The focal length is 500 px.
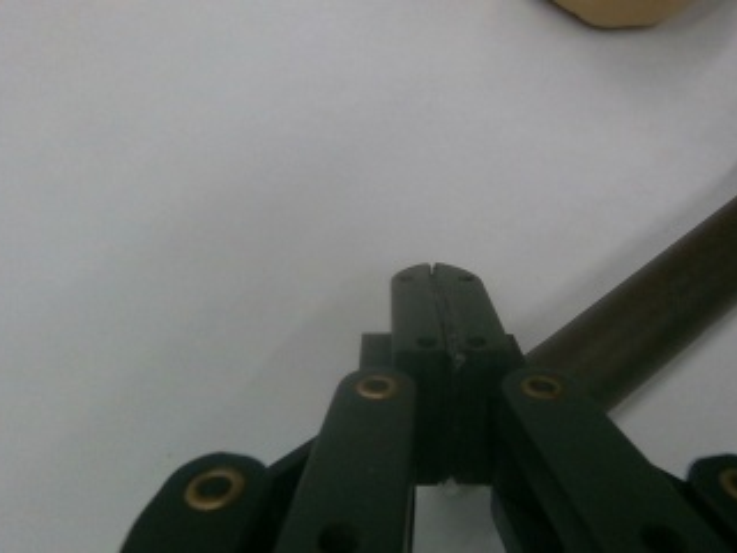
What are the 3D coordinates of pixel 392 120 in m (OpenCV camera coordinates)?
(0.008, -0.049, 0.157)

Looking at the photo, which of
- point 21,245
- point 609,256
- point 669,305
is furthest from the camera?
point 21,245

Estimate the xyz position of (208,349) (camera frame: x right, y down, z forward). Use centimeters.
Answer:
(-4.0, 1.8, 12.8)

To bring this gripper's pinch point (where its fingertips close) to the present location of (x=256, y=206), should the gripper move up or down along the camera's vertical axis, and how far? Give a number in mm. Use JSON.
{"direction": "up", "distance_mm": 28}

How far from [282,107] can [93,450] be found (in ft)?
0.370

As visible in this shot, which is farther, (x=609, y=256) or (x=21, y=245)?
(x=21, y=245)

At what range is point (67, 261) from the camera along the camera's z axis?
0.145 meters

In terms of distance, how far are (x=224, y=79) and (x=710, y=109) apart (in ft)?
0.511

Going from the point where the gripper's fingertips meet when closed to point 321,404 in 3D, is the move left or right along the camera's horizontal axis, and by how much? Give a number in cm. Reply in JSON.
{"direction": "left", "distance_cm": 2.4}

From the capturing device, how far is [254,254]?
0.457 feet

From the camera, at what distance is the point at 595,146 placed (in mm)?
144

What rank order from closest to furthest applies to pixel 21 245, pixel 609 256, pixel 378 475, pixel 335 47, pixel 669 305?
pixel 378 475 < pixel 669 305 < pixel 609 256 < pixel 21 245 < pixel 335 47

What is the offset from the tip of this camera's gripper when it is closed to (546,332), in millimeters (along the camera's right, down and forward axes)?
(30, 6, 7)

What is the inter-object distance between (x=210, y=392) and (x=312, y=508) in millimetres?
78

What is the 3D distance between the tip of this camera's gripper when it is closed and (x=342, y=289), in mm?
27

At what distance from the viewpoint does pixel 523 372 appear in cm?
7.3

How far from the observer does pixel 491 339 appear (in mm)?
79

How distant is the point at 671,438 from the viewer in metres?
0.106

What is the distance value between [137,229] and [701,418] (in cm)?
15.3

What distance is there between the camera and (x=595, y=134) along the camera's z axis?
14.6 centimetres

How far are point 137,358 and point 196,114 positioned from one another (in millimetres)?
84

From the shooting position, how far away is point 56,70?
0.185 metres

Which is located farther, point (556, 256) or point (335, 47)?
point (335, 47)

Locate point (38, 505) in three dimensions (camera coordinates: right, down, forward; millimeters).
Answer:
(-75, 52, 115)

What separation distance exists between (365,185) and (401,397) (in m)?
0.089

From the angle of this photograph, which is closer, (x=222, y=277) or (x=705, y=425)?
(x=705, y=425)

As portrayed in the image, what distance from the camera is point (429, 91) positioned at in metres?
0.161
